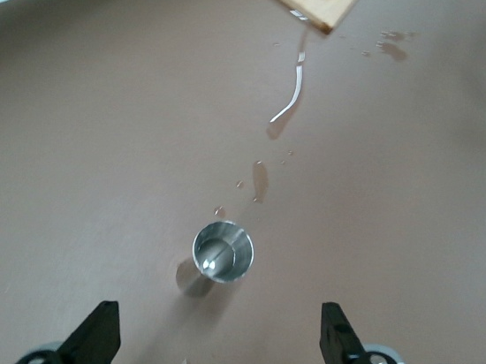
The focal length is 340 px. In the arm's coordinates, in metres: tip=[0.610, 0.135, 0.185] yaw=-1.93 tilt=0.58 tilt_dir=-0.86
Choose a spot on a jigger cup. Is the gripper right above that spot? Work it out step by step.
Jigger cup: pixel (223, 251)
Spot straight below the gripper: (175, 319)
Error right in the picture: about 0.024 m
Error up in the picture: about 0.049 m
Picture right, in the arm's axes = (cos(yaw), sin(yaw)) = (cos(-1.93), sin(-1.93)) = (-0.352, -0.936)
Picture up, in the arm's axes = (-sin(yaw), cos(yaw)) = (0.936, -0.352)
Move = error right * picture right + error up * picture up = 0.024 * (-0.352, -0.936) + 0.049 * (0.936, -0.352) = (0.037, -0.040) m
Goal = tip + move = (0.610, 0.135) + (0.037, -0.040) = (0.647, 0.095) m
Distance to move = sqrt(0.037^2 + (-0.040)^2) = 0.054 m
Lined up (within 0.02 m)? 0.054 >= 0.02, so no
